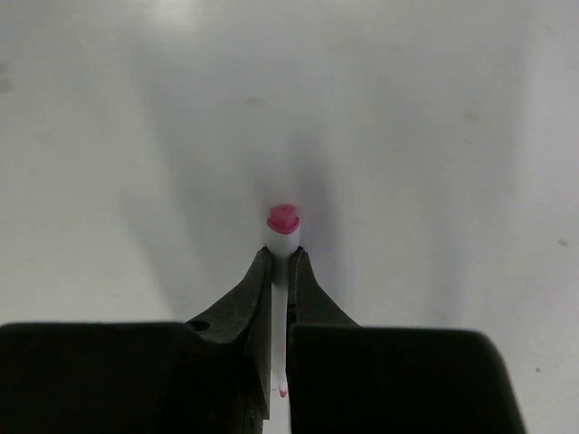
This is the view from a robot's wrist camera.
Teleop here, how wide is the pink cap @ (284, 221) so I can set the jaws in centimetres?

1.2 centimeters.

